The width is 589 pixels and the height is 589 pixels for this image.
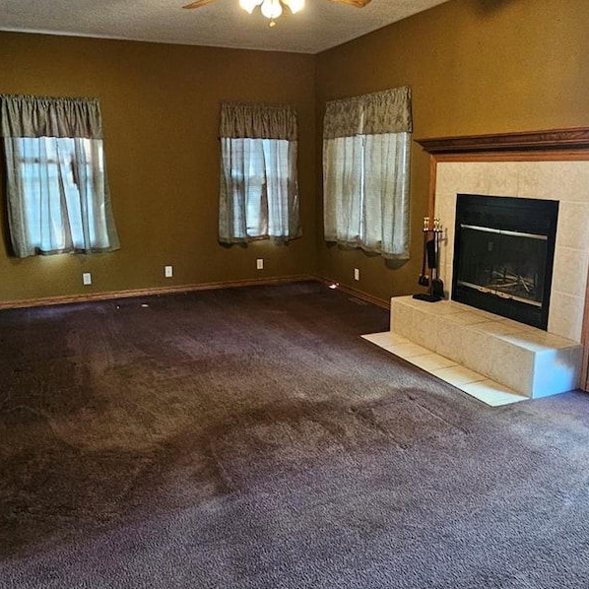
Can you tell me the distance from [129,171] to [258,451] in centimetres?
406

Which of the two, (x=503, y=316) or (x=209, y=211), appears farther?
(x=209, y=211)

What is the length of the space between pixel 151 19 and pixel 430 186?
286 centimetres

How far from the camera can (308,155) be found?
267 inches

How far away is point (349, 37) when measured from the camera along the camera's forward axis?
5720 mm

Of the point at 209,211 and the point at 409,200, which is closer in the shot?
the point at 409,200

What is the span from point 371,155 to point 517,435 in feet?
11.0

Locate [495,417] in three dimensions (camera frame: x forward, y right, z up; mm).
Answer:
(3213, 1151, -700)

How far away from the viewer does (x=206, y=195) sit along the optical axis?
20.8ft

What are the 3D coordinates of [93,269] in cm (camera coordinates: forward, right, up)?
(598, -217, 27)

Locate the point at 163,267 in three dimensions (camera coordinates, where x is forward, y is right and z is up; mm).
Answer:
(6306, -1479, 307)

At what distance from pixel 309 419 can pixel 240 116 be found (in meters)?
4.12

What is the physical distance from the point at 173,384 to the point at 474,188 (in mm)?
2696

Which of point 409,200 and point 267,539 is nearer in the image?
point 267,539

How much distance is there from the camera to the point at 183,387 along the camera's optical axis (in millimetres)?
3672

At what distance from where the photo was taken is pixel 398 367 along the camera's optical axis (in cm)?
396

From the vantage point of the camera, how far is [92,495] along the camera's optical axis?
8.11ft

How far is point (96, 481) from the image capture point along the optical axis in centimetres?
258

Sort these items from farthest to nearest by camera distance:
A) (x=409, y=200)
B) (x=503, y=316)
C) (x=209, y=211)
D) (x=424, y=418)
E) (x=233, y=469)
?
1. (x=209, y=211)
2. (x=409, y=200)
3. (x=503, y=316)
4. (x=424, y=418)
5. (x=233, y=469)

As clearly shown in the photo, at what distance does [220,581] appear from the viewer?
197 centimetres

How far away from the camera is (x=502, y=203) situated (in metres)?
4.09

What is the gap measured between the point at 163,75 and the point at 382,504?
5078 millimetres

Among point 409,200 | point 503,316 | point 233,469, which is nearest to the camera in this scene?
point 233,469
